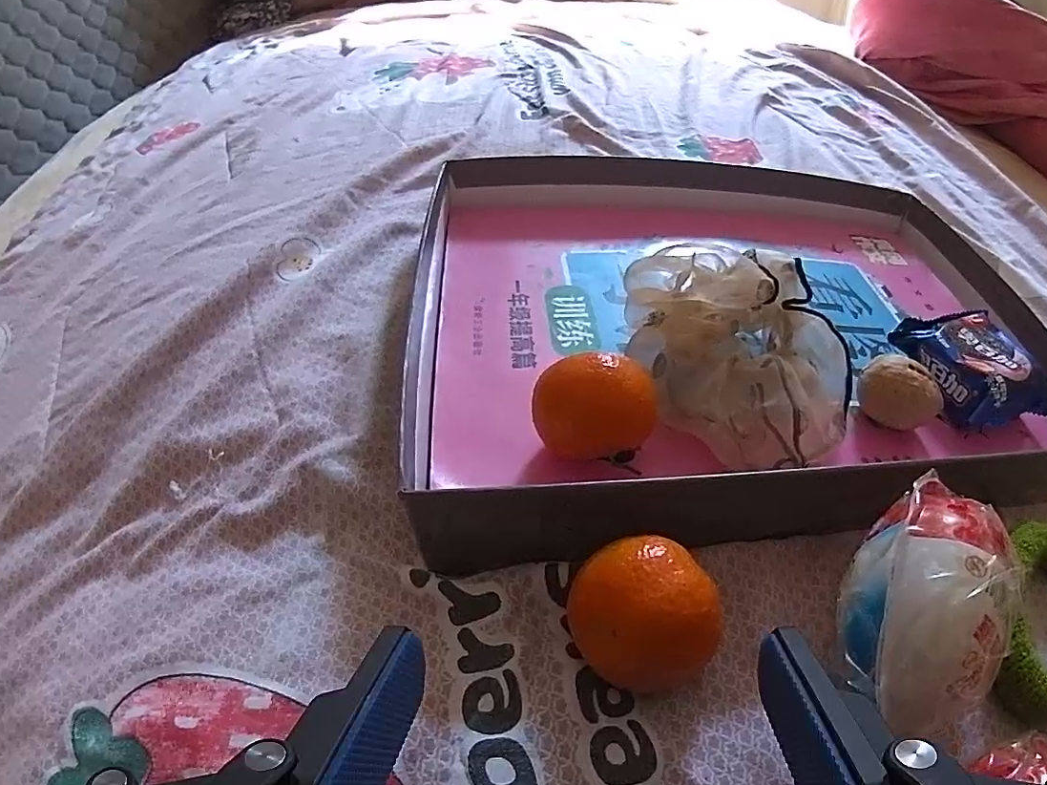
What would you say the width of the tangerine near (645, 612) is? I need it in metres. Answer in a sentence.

That'd be about 0.036 m.

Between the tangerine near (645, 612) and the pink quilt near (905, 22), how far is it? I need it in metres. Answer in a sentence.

That's roughly 0.962 m.

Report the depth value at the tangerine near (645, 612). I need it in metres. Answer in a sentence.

It's about 0.135 m away.

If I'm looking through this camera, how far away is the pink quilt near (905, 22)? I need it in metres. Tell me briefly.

Maybe 0.590 m.

